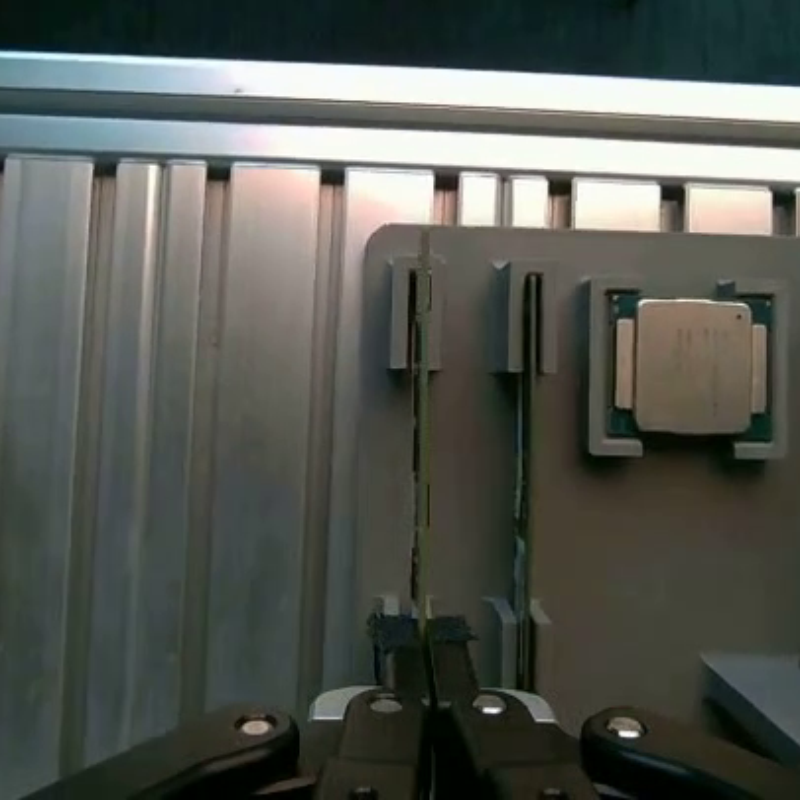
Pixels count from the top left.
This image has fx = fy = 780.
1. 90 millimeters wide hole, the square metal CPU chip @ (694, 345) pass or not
Yes.
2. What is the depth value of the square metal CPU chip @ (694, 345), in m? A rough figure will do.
Roughly 0.25 meters from the viewpoint.
